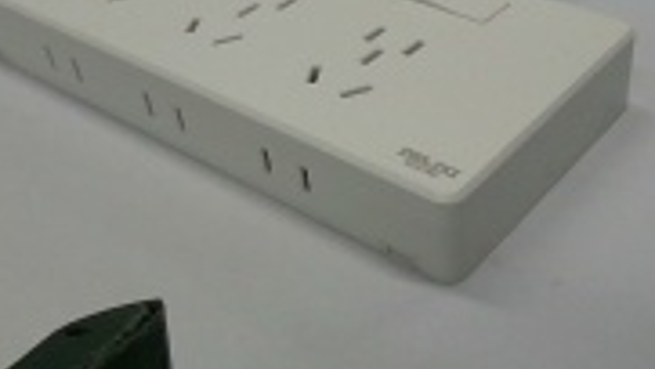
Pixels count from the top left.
1. How far into the scene is the surface at (240,269), counting from the camera? Roughly is fine.
About 186 millimeters
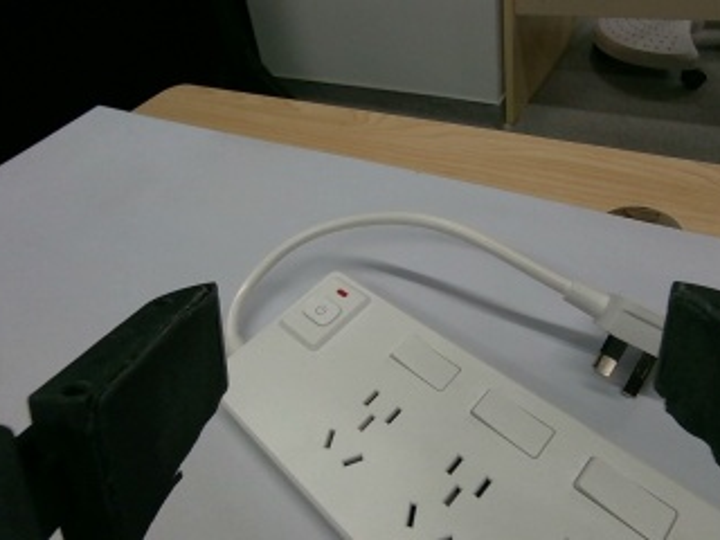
2. How far into the scene is the surface at (7,356), counting from the camera? Roughly is fine.
About 305 millimeters
